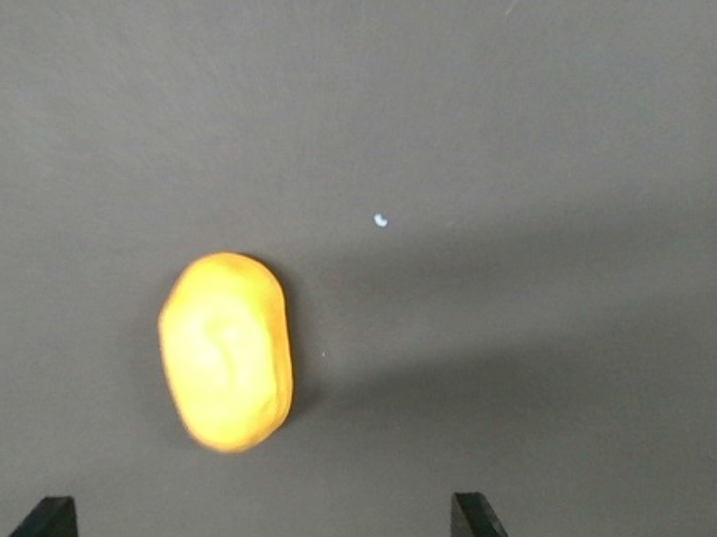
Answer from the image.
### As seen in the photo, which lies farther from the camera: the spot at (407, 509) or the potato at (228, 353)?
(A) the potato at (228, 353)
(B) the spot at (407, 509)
(B)

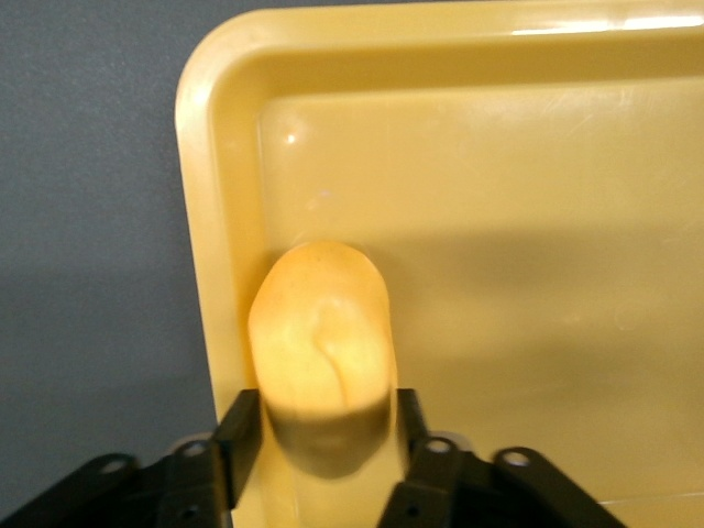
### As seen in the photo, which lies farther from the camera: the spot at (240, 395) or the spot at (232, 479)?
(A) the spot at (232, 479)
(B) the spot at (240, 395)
(B)

